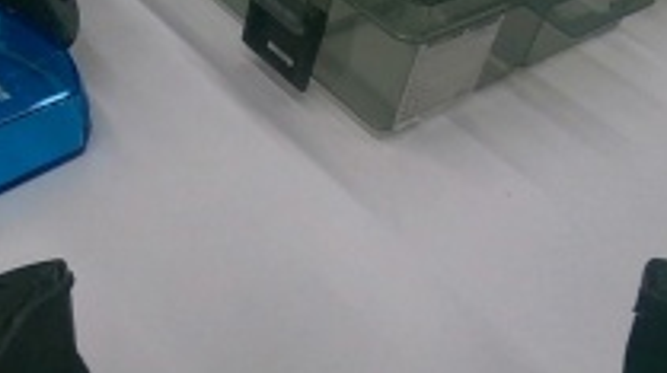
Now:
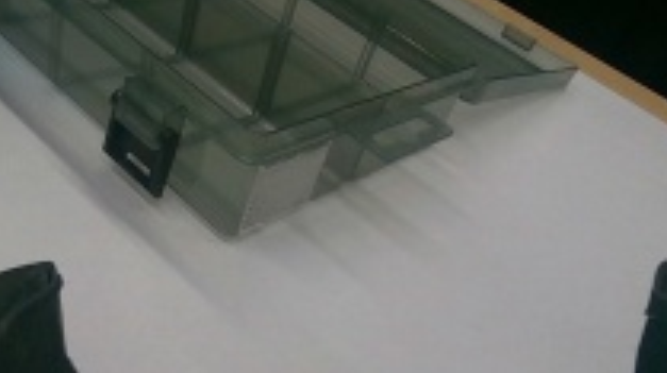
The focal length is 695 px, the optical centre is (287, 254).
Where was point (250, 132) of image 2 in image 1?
[408, 5]
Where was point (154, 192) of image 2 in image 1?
[299, 86]
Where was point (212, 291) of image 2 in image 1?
[365, 194]
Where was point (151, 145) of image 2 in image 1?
[295, 29]
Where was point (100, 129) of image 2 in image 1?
[238, 19]
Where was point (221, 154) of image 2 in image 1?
[375, 35]
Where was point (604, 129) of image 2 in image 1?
out of view
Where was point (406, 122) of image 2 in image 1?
out of view
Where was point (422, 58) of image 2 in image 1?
out of view
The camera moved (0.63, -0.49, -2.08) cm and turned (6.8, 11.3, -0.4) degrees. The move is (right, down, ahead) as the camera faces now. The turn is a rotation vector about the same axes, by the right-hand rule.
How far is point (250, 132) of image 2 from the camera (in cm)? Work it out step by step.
Match in image 1: (408, 5)
Lens distortion: small
Without the rotation = (408, 5) rotated by (-6.8, -11.3, 0.4) degrees = (269, 98)
Disparity in y = 98 − 132 = -34 px
Pixels from centre = 98 − 254 = -156 px
Depth = (focal length × move down − pixels from centre × move ahead) ÷ disparity = (695 × (-0.49) − (-156) × (-2.08)) ÷ (-34) = (-340.55 − 324.48) ÷ (-34) = -665.03 ÷ (-34) = 19.6 cm
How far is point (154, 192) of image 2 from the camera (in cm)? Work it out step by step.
Match in image 1: (299, 86)
Lens distortion: small
Without the rotation = (299, 86) rotated by (-6.8, -11.3, 0.4) degrees = (163, 169)
Disparity in y = 169 − 192 = -23 px
Pixels from centre = 169 − 254 = -85 px
Depth = (focal length × move down − pixels from centre × move ahead) ÷ disparity = (695 × (-0.49) − (-85) × (-2.08)) ÷ (-23) = (-340.55 − 176.8) ÷ (-23) = -517.35 ÷ (-23) = 22.5 cm
